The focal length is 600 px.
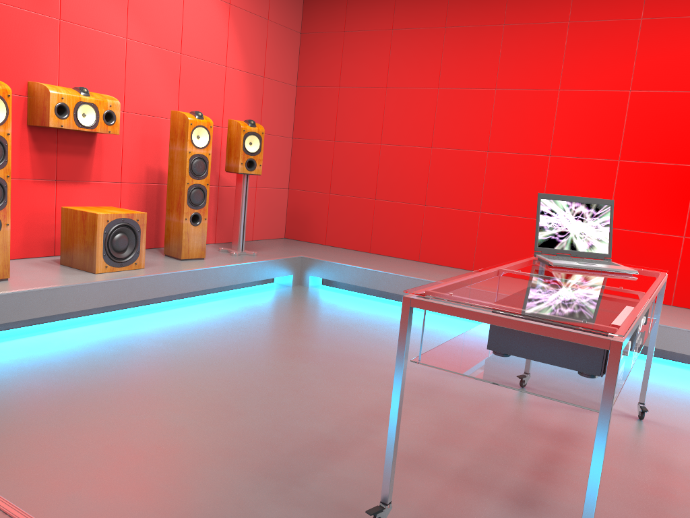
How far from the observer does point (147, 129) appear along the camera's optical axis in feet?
14.5

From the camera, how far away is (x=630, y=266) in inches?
106

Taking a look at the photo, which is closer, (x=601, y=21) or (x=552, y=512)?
(x=552, y=512)

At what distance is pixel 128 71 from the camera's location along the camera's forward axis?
4210 mm

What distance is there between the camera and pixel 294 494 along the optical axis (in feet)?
6.03

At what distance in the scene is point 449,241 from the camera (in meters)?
5.15

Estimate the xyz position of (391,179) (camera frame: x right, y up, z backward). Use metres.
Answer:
(0.42, 0.72, -5.39)

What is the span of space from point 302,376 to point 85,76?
8.37ft

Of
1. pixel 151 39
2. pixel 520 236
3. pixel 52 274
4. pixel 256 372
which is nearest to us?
pixel 256 372

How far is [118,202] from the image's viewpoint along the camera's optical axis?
14.1ft

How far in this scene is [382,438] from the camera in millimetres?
2285

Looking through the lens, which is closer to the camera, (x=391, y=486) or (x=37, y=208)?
(x=391, y=486)

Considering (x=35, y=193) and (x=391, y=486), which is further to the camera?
(x=35, y=193)

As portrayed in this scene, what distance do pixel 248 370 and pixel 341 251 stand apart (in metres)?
2.70

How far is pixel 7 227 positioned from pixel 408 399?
224 cm

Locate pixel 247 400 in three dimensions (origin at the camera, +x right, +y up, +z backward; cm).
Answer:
(-41, -60, -252)

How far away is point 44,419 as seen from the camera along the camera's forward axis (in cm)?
218

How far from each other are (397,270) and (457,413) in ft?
7.28

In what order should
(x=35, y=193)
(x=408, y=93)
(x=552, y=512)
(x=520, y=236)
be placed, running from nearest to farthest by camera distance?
(x=552, y=512) < (x=35, y=193) < (x=520, y=236) < (x=408, y=93)

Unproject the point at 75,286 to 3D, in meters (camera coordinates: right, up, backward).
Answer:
(-1.46, -0.15, -3.22)

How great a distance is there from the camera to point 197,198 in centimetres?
423

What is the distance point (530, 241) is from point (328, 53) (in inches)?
101

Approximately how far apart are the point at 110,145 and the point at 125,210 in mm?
653
